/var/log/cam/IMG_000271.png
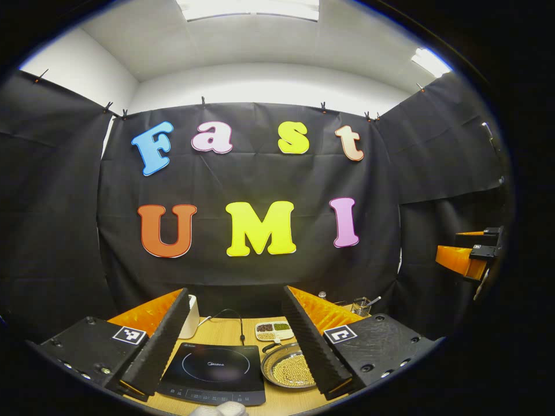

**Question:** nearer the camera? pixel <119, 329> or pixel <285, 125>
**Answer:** pixel <119, 329>

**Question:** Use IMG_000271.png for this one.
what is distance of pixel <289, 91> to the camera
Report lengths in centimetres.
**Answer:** 114.5cm

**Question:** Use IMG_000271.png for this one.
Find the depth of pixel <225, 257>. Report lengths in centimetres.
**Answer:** 81.6cm

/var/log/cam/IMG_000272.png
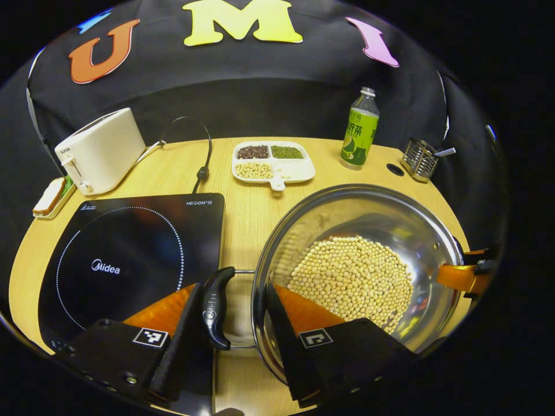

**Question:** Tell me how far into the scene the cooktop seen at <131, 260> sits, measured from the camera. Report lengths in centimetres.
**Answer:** 14.2cm

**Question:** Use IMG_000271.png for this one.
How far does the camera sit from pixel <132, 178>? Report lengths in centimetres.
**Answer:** 74.2cm

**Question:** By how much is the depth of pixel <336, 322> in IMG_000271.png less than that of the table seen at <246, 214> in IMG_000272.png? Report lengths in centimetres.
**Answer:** 17.8cm

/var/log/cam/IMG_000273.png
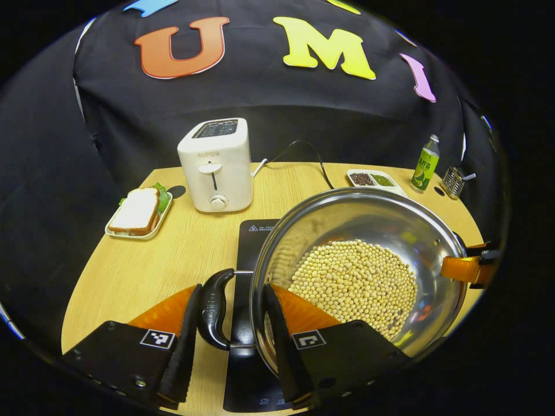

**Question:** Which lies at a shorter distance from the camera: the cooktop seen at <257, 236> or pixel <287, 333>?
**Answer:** pixel <287, 333>

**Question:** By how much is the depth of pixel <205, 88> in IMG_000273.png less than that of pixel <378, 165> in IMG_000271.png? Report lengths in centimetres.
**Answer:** 67.0cm

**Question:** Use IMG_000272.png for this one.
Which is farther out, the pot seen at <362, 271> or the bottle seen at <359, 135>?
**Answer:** the bottle

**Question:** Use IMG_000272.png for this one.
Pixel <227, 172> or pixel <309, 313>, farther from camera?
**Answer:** pixel <227, 172>

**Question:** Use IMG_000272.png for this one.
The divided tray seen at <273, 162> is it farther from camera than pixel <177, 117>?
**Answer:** no

